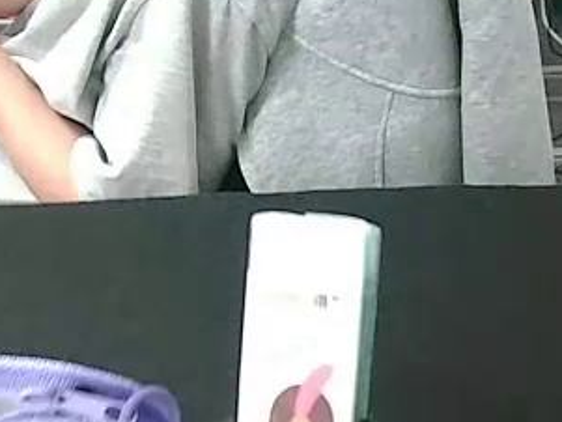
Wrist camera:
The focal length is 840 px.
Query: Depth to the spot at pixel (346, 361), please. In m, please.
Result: 0.130 m.
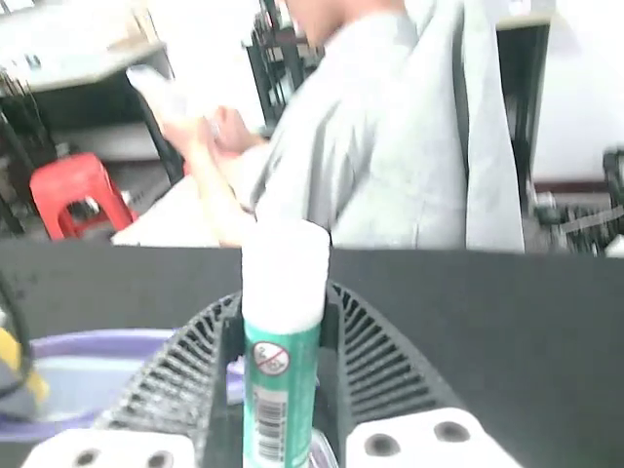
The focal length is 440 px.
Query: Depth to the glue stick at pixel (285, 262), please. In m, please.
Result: 0.105 m.
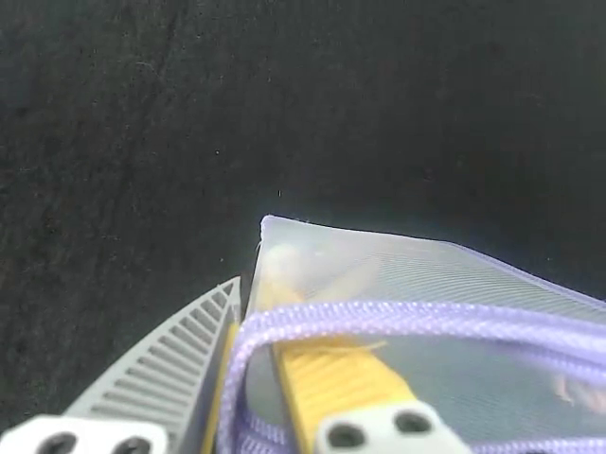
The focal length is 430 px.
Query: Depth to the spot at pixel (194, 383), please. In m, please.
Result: 0.087 m.
